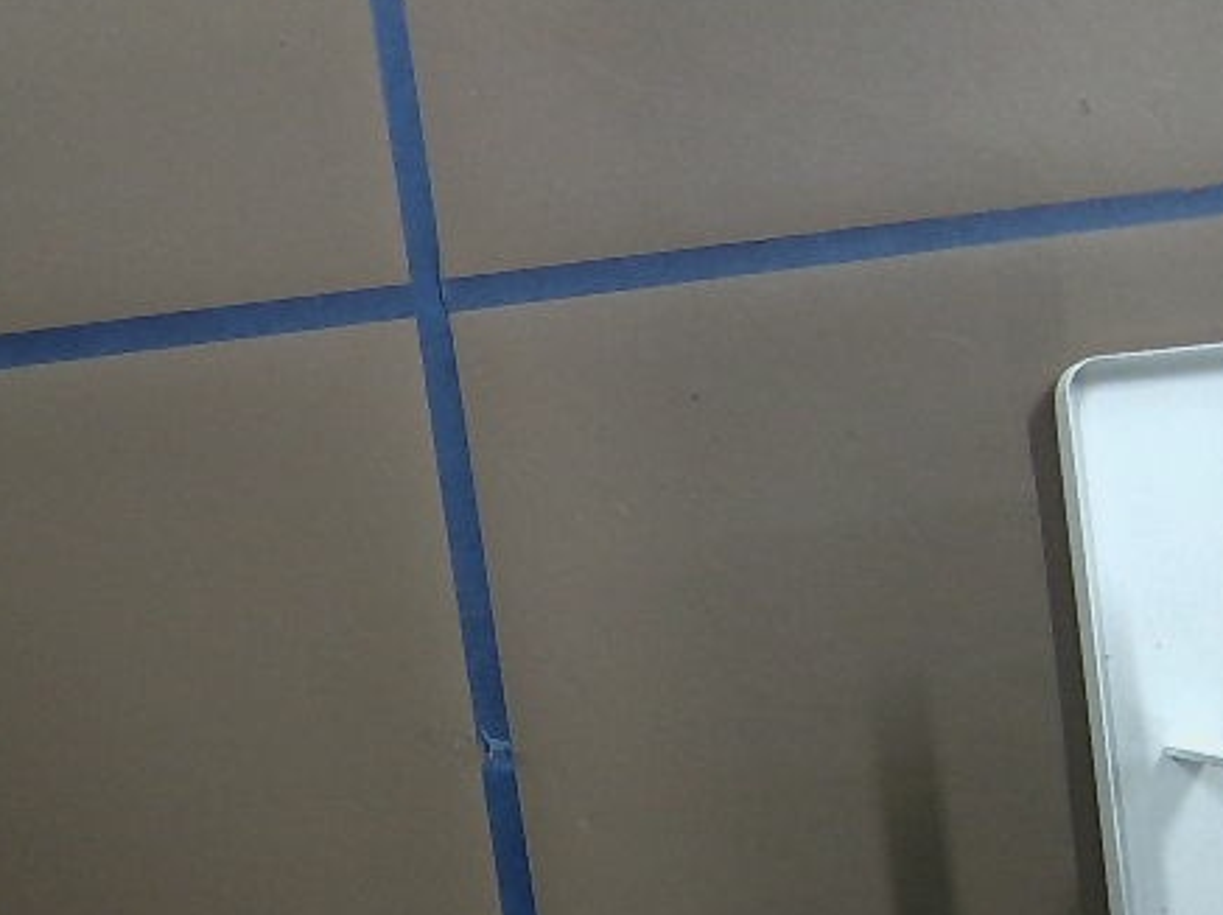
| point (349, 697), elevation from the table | 0.0 inches. |
